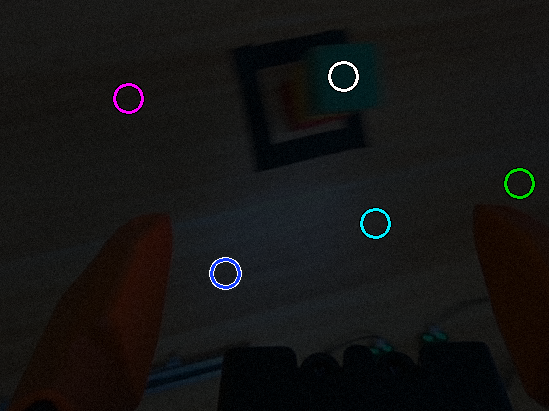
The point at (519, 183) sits 44.9 centimetres from the camera.
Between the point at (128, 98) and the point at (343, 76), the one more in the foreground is the point at (343, 76).
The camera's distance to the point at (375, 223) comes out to 43.6 centimetres.
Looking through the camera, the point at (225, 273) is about 42.5 centimetres away.
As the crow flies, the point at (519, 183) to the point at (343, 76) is 21.6 centimetres.
